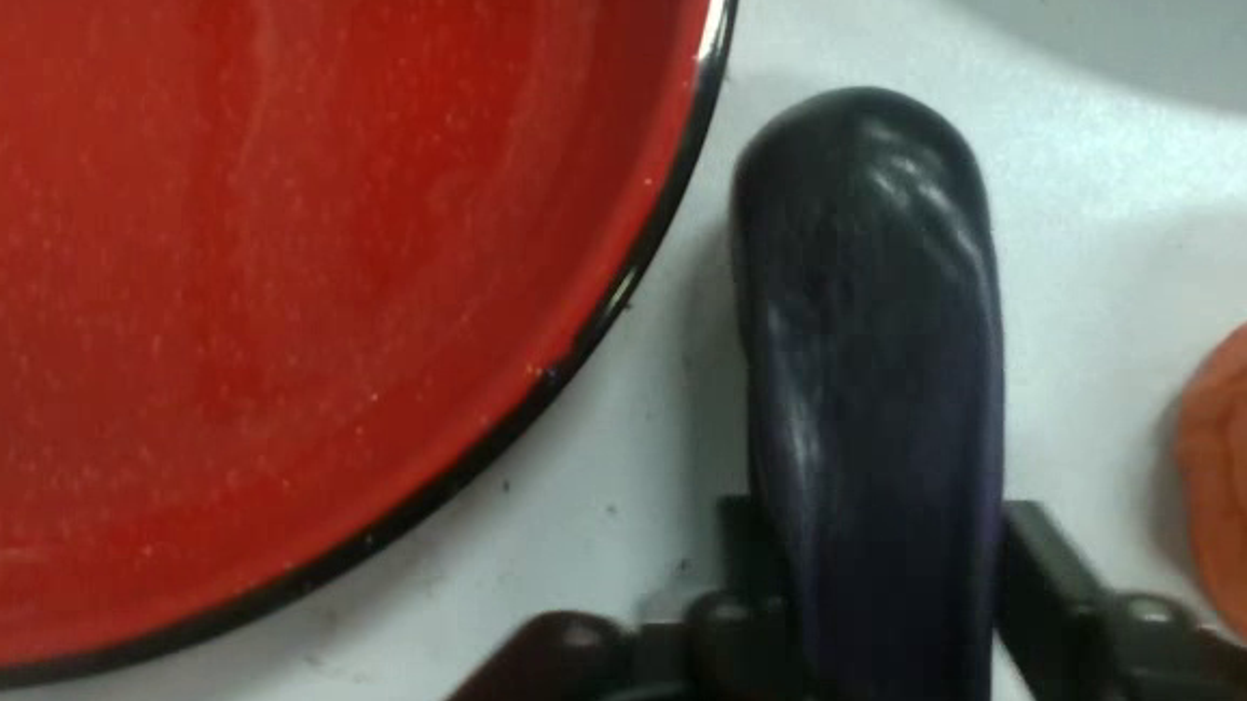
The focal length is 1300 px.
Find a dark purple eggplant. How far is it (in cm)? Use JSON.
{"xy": [864, 253], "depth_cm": 16.2}
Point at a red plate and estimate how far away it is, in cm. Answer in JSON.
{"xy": [346, 95], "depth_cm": 22.4}
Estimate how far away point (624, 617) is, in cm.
20.8
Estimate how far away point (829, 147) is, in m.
0.165
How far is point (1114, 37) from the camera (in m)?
0.221
